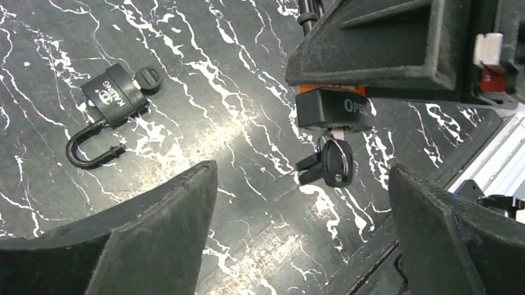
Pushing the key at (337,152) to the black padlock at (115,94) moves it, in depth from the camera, farther
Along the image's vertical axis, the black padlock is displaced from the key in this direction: up.
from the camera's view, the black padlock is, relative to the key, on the left.
